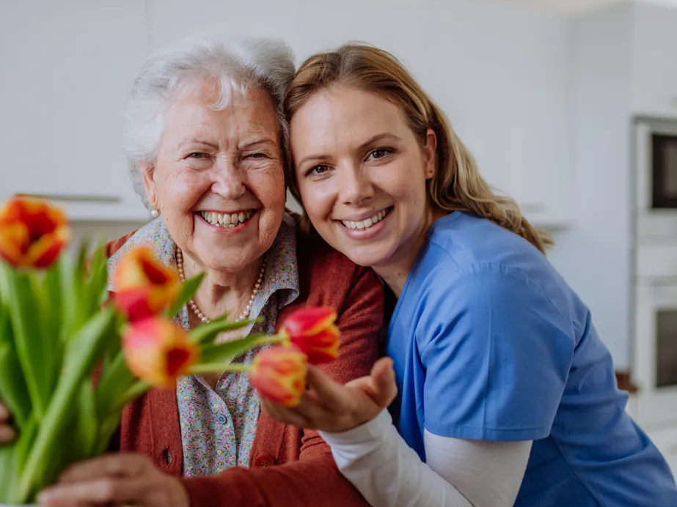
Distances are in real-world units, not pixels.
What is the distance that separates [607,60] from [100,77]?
6.52ft

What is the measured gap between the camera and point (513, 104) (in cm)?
288

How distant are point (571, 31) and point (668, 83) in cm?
47

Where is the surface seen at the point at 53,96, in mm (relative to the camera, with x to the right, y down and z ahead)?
(-890, -492, 2176)

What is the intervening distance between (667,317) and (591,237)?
448mm

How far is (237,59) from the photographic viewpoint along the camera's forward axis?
104cm

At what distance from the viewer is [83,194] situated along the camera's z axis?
2225mm

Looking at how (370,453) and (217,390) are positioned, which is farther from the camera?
(217,390)

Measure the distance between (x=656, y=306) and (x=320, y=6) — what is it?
1.77m

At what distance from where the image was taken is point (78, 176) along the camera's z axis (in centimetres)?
222

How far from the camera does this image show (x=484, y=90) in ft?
9.21

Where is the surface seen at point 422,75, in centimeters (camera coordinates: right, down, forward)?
(33, -70, 269)

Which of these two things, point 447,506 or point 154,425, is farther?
point 154,425

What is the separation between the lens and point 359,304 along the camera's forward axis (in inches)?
41.9

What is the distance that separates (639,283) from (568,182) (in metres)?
0.56

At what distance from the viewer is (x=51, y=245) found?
469mm

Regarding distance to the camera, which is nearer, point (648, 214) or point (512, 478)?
point (512, 478)

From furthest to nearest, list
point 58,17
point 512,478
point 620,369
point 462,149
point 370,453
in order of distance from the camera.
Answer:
point 620,369 > point 58,17 > point 462,149 > point 512,478 > point 370,453

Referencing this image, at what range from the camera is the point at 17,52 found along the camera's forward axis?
2125 mm

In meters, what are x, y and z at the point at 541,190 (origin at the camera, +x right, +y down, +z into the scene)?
(0.88, -0.27, 2.98)

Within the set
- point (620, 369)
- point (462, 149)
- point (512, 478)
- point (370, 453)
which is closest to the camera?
point (370, 453)

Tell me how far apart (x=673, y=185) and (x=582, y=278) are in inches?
20.6

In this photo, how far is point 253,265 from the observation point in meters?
1.11
